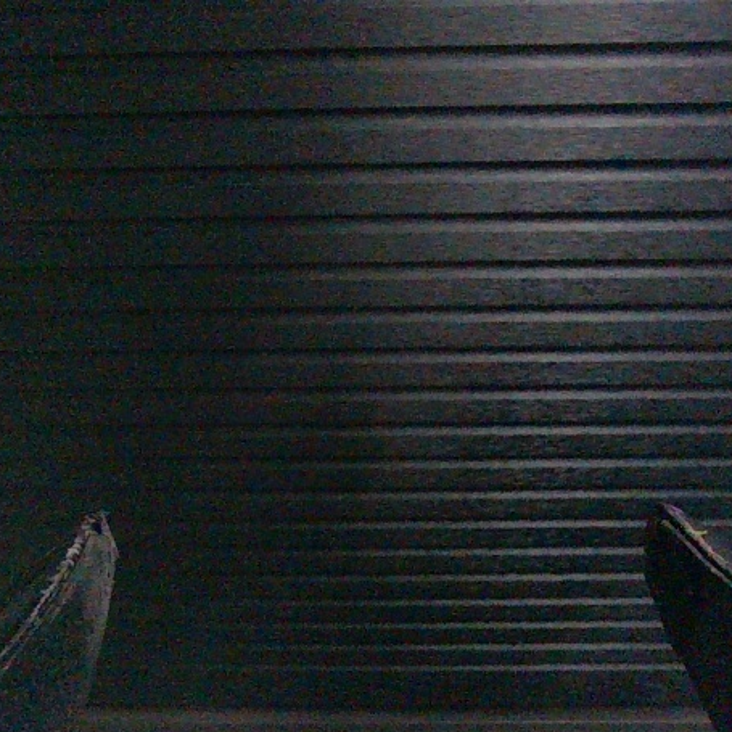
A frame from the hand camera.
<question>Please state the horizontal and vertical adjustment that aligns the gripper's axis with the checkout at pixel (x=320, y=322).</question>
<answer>0.005m to the left and 0.056m down.</answer>
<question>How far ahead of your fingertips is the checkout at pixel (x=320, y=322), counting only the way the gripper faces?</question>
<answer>About 0.212m.</answer>
